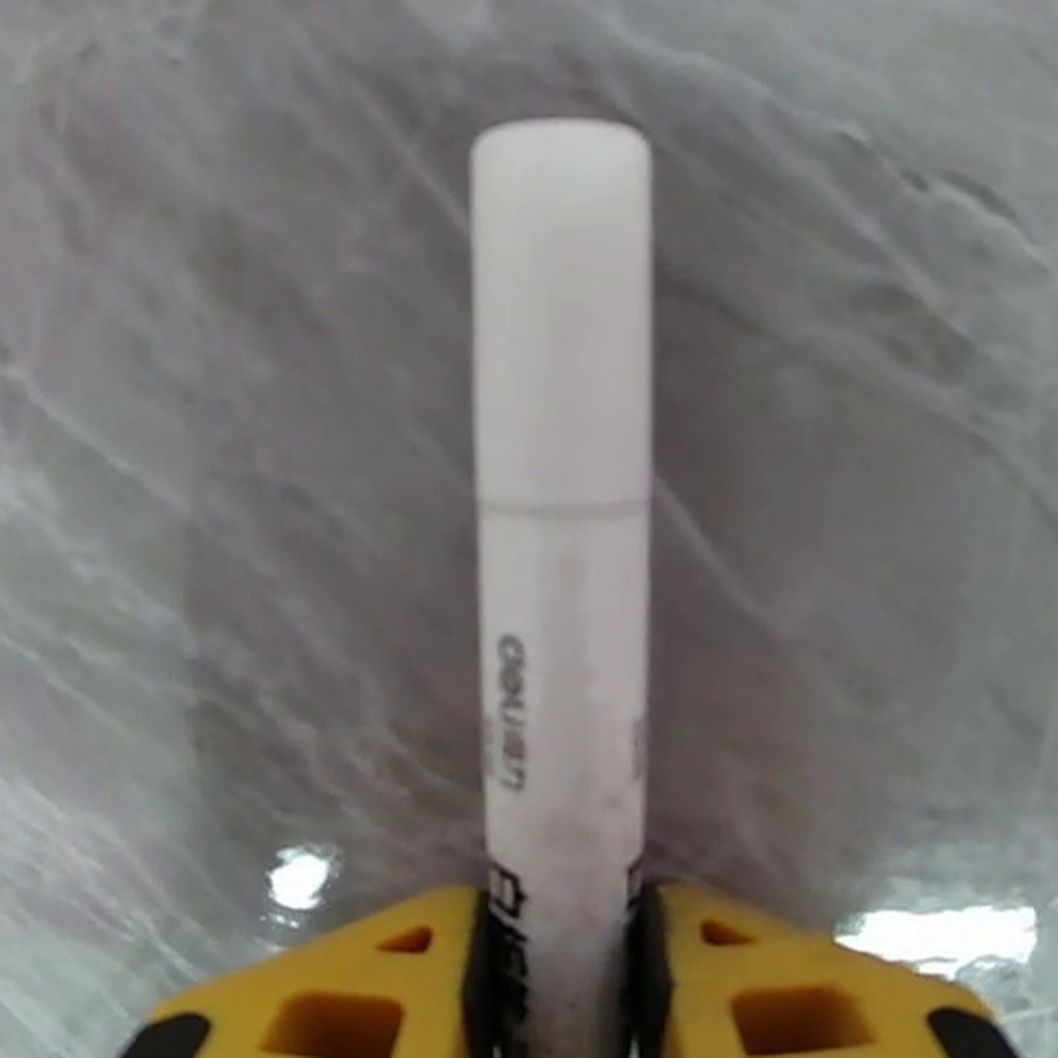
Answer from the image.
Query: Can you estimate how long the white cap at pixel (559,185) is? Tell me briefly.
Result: Somewhere around 3.1 cm.
